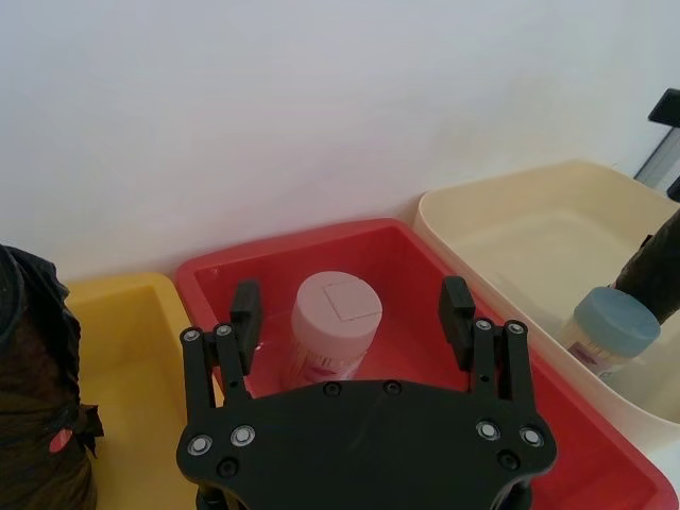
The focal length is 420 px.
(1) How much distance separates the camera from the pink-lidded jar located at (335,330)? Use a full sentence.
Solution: The distance between the lens and the pink-lidded jar located at (335,330) is 22.7 centimetres.
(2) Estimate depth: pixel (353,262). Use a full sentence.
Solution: Pixel (353,262) appears at a camera distance of 33.6 centimetres.
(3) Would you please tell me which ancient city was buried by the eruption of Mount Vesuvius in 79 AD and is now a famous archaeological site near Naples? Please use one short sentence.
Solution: The city of Pompeii was buried by that eruption.
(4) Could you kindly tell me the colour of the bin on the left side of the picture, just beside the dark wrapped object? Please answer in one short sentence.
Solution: The bin on the left is yellow.
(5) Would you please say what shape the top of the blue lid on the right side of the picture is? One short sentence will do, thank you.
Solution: The top of the blue lid is round.
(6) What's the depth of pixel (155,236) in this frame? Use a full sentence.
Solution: From the look of it, pixel (155,236) is 23.1 centimetres from the camera.
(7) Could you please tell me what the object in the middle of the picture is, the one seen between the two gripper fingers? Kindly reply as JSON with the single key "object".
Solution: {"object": "jar with a pink lid"}
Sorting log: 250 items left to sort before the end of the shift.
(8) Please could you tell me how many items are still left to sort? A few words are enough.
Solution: 250 items
